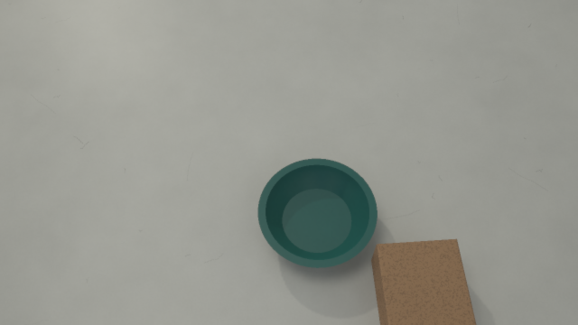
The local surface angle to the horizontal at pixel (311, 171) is 59 deg.
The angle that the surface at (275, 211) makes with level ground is 54 deg.
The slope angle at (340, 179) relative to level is 57 deg.
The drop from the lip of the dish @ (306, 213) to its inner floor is 1.4 cm.
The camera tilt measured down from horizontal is 61 deg.
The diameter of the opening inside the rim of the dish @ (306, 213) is 5.8 cm.
